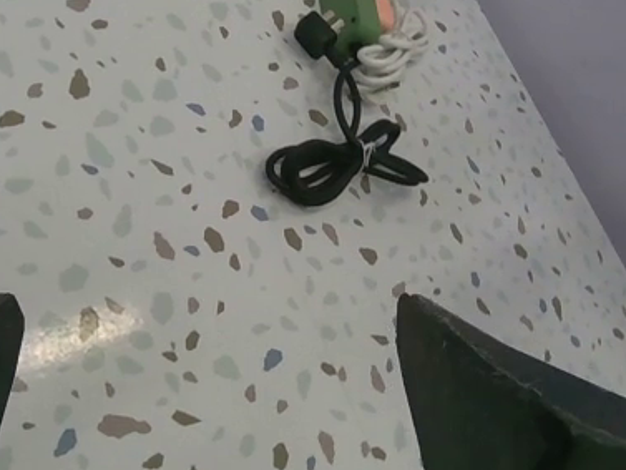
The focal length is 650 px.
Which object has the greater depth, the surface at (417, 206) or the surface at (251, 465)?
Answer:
the surface at (417, 206)
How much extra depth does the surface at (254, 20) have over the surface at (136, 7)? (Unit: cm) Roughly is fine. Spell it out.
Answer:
eight centimetres
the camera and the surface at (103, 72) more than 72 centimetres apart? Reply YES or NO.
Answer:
NO
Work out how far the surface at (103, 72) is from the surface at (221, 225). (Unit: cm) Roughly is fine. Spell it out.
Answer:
thirteen centimetres
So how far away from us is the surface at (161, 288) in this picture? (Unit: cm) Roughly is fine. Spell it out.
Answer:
forty centimetres
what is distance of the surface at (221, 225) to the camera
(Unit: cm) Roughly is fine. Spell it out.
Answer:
forty-five centimetres
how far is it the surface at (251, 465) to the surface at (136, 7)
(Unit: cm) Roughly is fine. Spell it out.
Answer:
thirty-four centimetres
